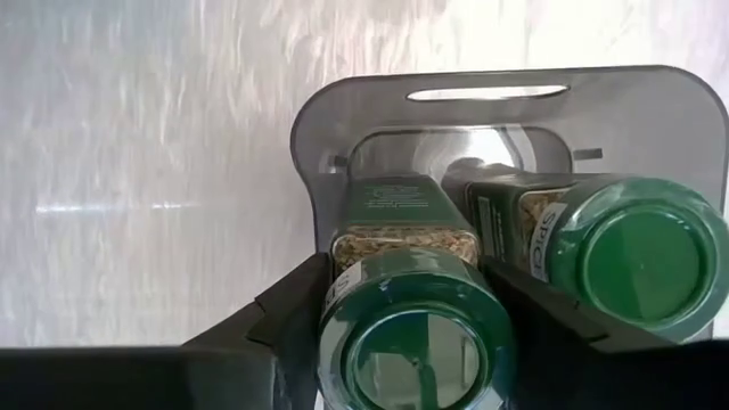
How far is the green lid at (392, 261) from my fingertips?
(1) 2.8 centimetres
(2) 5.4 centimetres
1
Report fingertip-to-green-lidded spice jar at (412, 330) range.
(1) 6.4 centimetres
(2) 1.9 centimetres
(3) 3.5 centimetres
3
